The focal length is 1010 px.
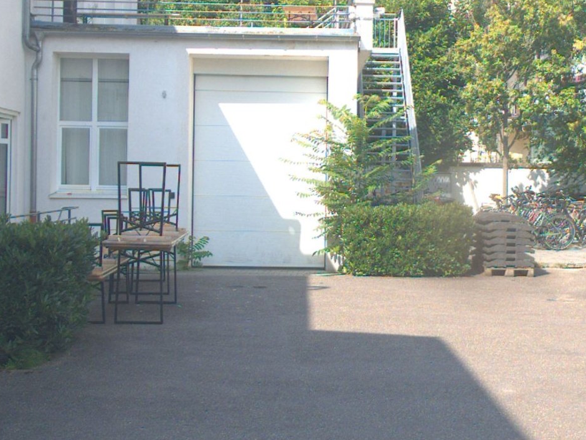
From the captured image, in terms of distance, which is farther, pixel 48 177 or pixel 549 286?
pixel 48 177

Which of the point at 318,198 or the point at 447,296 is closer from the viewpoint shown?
the point at 447,296

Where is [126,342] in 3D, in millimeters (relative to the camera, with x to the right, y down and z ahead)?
(-1476, 1036, 9123)

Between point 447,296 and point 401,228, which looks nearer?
point 447,296

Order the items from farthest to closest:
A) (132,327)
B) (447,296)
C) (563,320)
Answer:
(447,296), (563,320), (132,327)

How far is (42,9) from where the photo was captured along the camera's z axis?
19.7 m

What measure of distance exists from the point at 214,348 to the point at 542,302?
5729mm

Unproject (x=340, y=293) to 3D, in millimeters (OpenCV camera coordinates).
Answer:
(627, 923, 13313)

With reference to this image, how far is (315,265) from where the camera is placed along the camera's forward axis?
1852cm

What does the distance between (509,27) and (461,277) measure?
9627 mm

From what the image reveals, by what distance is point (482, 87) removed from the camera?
2353 centimetres

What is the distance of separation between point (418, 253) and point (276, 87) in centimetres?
450

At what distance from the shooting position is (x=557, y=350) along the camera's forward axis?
8.97m

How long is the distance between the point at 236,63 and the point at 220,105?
78cm

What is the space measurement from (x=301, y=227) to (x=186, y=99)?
3060 mm

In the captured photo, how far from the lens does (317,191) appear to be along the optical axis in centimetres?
1834

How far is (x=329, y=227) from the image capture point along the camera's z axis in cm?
1761

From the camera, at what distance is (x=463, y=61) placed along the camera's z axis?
81.5ft

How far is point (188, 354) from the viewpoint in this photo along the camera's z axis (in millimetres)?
8482

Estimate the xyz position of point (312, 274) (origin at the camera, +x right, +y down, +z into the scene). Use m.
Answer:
(0.33, 0.85, 16.50)

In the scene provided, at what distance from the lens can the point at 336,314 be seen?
11227 mm

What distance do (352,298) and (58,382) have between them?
5.98 m

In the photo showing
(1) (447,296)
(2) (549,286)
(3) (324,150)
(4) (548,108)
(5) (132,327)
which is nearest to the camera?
(5) (132,327)
